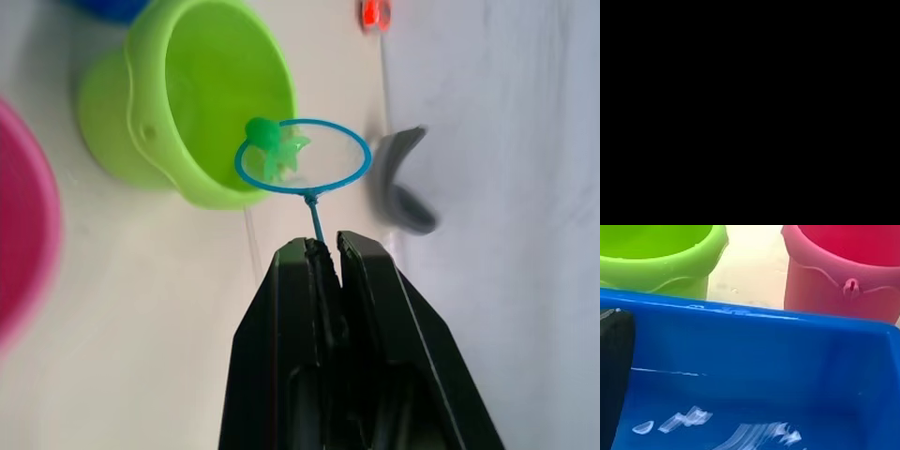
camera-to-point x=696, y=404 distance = 10.9 inches
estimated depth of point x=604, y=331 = 3.1 inches
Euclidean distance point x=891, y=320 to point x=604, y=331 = 9.7 inches
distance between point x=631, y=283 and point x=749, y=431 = 4.5 inches
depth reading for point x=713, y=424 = 10.6 inches
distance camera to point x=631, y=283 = 10.4 inches
